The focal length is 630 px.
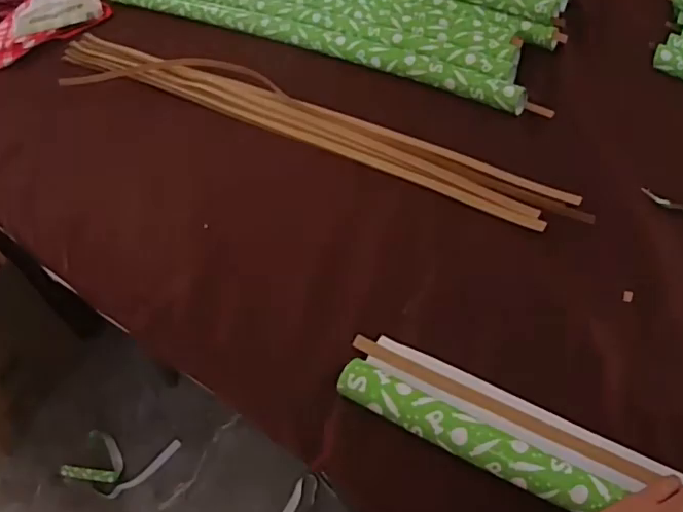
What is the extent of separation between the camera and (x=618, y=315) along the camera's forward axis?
1.585 ft

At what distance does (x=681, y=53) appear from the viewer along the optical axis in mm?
616

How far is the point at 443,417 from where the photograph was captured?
434 millimetres

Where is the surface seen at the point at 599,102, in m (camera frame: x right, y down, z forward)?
(0.275, -0.159, 0.616)

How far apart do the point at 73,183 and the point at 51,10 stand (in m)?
0.418

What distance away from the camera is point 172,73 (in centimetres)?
77.1

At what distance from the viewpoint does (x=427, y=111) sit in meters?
0.647

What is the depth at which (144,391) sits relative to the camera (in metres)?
1.419

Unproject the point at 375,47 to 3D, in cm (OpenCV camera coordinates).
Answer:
(4.1, -23.9, 69.7)

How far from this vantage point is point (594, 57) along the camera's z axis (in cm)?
66.2

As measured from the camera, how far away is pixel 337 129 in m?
0.651

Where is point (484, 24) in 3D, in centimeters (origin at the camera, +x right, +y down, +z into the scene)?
(17.0, -26.8, 68.9)

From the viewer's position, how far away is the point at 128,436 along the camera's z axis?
1344mm
